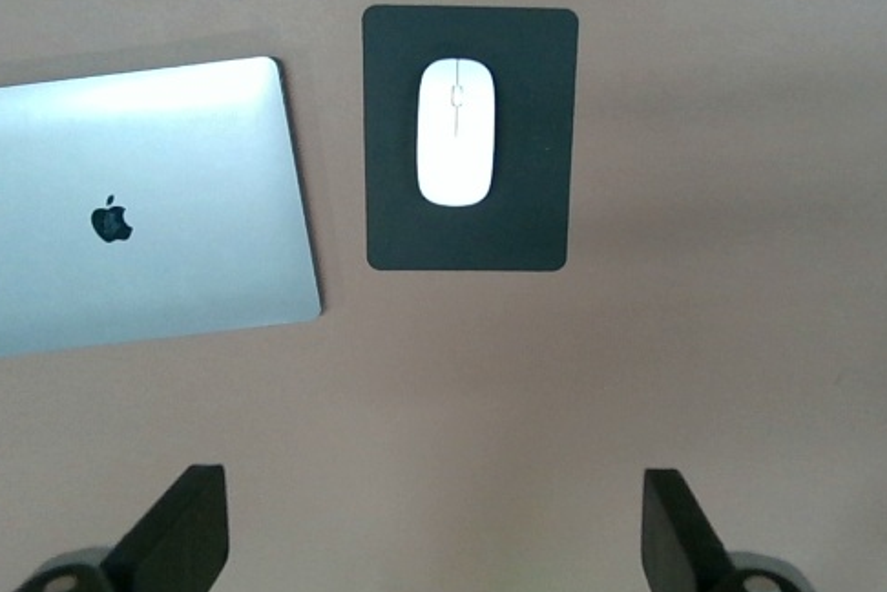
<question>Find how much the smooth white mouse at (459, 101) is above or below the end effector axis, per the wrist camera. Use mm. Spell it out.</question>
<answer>one hundred thirty-one millimetres up</answer>
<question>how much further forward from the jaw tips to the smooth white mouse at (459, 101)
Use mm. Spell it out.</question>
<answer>three hundred eighty-four millimetres</answer>
